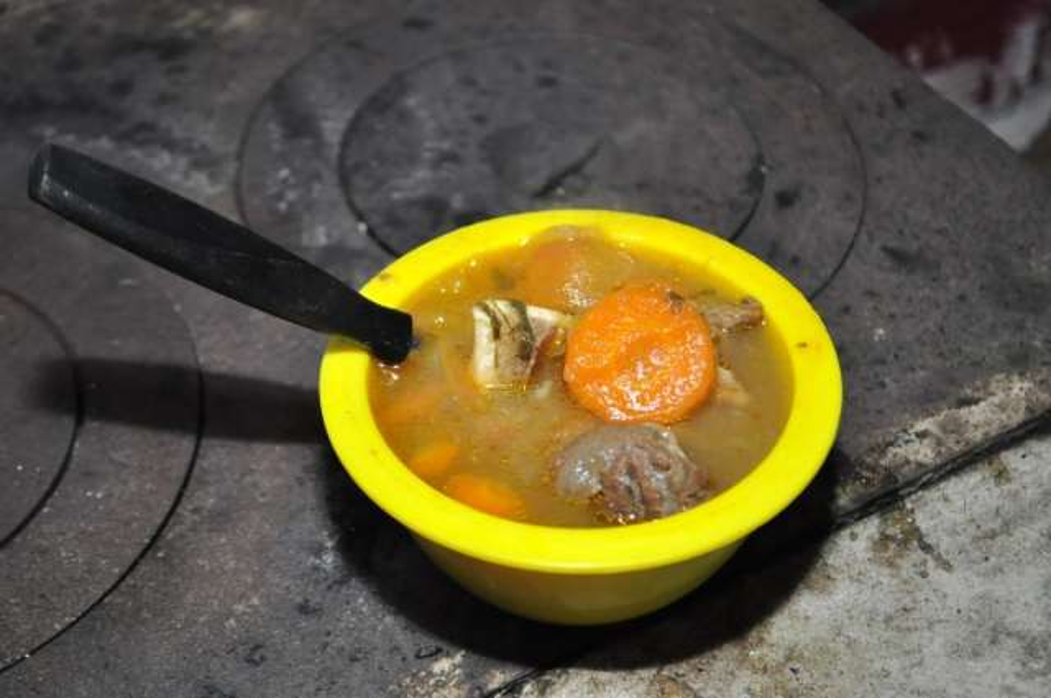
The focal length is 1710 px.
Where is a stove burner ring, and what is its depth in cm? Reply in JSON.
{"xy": [549, 137], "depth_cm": 66.6}
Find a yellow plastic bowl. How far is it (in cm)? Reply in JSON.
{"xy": [601, 551], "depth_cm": 43.4}
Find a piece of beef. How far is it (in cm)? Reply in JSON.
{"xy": [629, 473], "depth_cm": 45.3}
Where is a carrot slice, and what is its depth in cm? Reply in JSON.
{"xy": [641, 357], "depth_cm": 47.9}
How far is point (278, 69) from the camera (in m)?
0.721
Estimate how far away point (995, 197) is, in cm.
63.0
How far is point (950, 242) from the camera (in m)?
0.614
